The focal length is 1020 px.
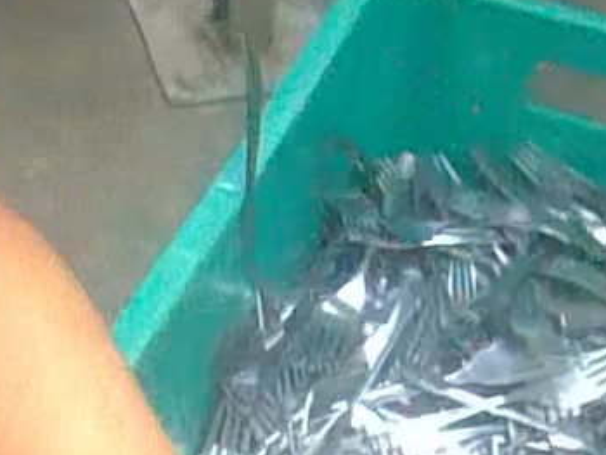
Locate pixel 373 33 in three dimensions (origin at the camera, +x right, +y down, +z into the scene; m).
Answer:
(0.049, -0.135, 0.704)

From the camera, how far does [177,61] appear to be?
5.576ft

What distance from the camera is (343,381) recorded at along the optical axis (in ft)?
1.931

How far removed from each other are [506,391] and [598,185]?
20.6 centimetres

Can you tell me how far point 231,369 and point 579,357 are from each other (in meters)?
0.214

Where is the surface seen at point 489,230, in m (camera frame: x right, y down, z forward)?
(0.130, 0.002, 0.713)

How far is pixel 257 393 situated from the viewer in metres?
0.557

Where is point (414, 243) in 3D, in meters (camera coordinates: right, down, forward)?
(0.076, 0.010, 0.694)

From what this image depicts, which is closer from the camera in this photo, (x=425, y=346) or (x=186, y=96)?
(x=425, y=346)

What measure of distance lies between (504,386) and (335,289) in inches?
4.68

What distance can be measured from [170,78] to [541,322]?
1159 mm

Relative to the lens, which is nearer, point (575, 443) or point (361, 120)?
point (575, 443)

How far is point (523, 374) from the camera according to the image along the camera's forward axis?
0.609m

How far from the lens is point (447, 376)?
0.606 metres

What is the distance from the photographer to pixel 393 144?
752mm

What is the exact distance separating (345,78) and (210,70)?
0.998 metres

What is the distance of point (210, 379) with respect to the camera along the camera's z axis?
56.3cm

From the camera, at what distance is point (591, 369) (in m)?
0.614

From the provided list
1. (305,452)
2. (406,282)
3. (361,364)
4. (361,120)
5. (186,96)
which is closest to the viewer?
(305,452)

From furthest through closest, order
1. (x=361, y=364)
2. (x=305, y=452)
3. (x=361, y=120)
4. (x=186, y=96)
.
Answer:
(x=186, y=96) → (x=361, y=120) → (x=361, y=364) → (x=305, y=452)

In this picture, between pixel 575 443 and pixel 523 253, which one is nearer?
pixel 575 443

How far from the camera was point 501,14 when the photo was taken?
69.2 cm

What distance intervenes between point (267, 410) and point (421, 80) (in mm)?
281
